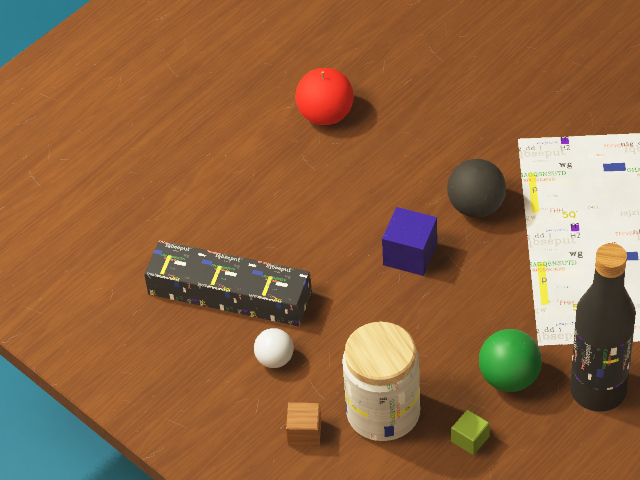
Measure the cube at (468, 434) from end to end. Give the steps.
Real span ≈ 3.7 cm
Edges: (460, 446), (480, 417)
Span in the image = √((480 - 460)² + (446 - 417)²) = 35 px
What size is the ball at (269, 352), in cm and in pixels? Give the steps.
Real span ≈ 4.2 cm
Edges: (260, 362), (287, 334)
Span in the image = √((287 - 260)² + (362 - 334)²) = 39 px
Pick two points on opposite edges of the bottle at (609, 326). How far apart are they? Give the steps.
Real span ≈ 5.9 cm
Edges: (575, 324), (633, 329)
Span in the image = √((633 - 575)² + (329 - 324)²) = 58 px
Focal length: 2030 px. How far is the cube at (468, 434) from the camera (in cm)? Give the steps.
Depth = focal length × real span / span in the image = 2030 × 3.7 / 35 = 214.6 cm
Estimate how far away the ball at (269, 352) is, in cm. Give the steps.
Depth = focal length × real span / span in the image = 2030 × 4.2 / 39 = 218.6 cm
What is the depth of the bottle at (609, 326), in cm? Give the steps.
Depth = focal length × real span / span in the image = 2030 × 5.9 / 58 = 206.5 cm
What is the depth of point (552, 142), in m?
2.381
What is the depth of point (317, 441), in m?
2.131
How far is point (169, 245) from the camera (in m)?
2.266
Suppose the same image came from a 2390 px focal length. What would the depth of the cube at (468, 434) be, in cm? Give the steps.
Depth = focal length × real span / span in the image = 2390 × 3.7 / 35 = 252.7 cm
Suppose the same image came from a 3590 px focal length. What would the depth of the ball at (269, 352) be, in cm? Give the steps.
Depth = focal length × real span / span in the image = 3590 × 4.2 / 39 = 386.6 cm
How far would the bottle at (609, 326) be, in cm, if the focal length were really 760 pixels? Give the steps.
Depth = focal length × real span / span in the image = 760 × 5.9 / 58 = 77.3 cm
